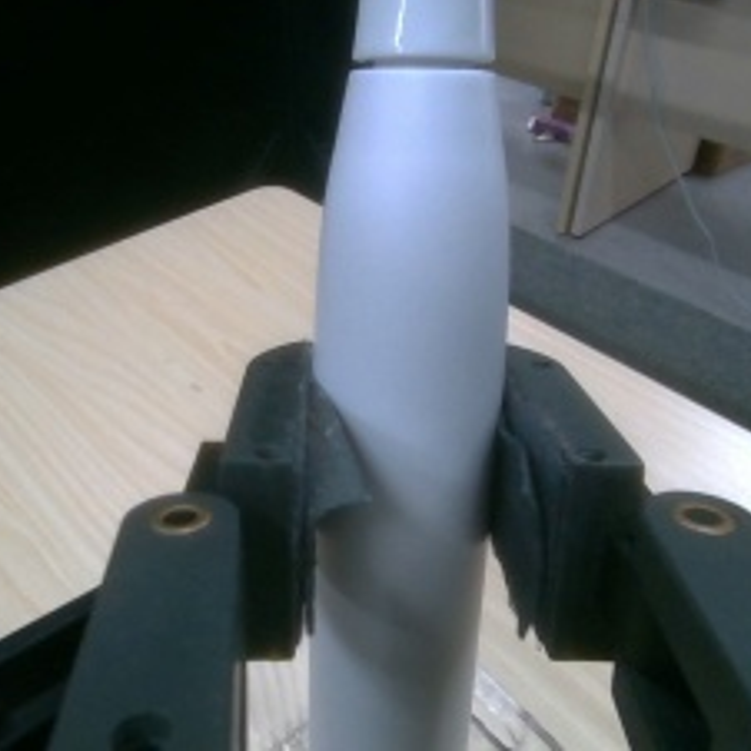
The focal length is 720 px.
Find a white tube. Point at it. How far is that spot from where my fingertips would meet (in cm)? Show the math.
Where the fingertips would meet: at (387, 407), depth ≈ 11.2 cm
White tube: at (413, 270), depth ≈ 8.4 cm
Forward = object depth - fingertip depth = 8.4 - 11.2 = -2.8 cm
Right of the fingertips ≈ 0.1 cm
Down from the fingertips ≈ -1.8 cm
Distance = √(forward² + right² + down²) = √((-2.8)² + 0.1² + (-1.8)²) = 3.3 cm
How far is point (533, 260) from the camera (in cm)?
186.1
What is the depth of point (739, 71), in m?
1.486
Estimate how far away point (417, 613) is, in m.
0.094
